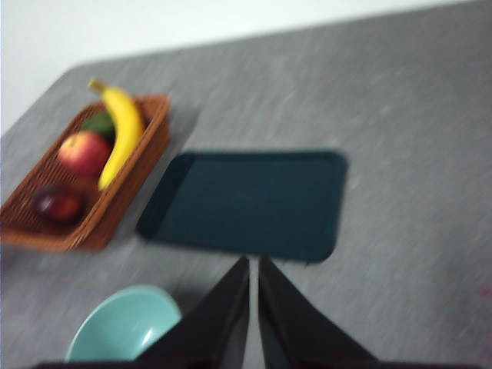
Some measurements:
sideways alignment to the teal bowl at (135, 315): Left 12 centimeters.
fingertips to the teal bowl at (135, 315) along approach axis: 18 centimeters.
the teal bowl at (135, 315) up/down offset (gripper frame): Down 19 centimeters.
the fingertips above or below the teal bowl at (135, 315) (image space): Above.
